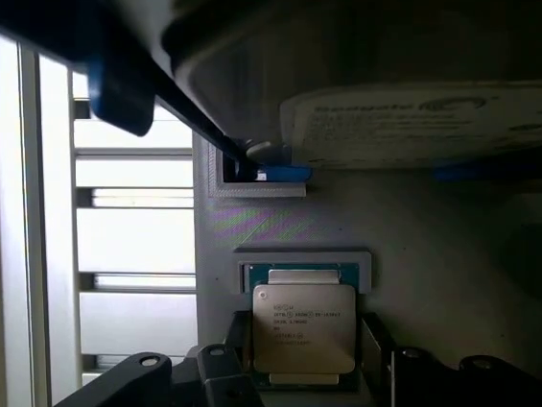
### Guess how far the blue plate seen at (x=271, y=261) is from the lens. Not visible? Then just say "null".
null

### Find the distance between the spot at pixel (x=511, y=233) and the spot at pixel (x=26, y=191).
about 21cm

